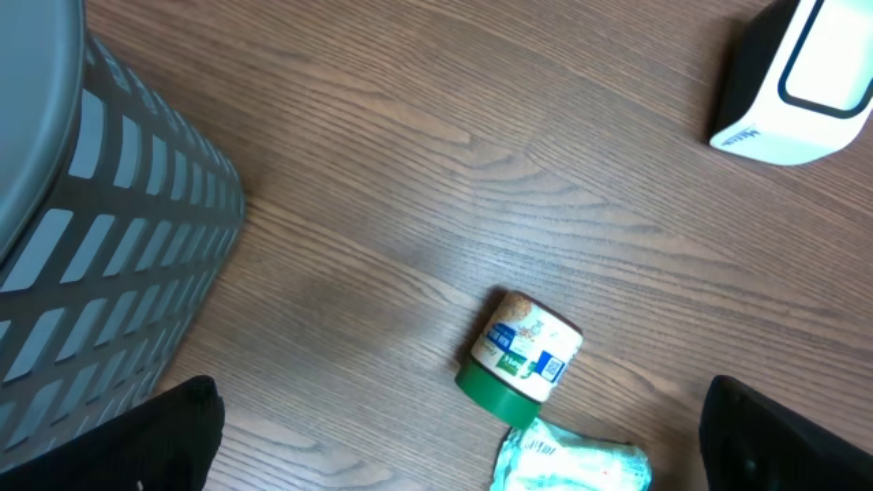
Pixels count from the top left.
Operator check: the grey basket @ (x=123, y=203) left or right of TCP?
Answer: Left.
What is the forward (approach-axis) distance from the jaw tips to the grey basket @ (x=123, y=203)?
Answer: 75 mm.
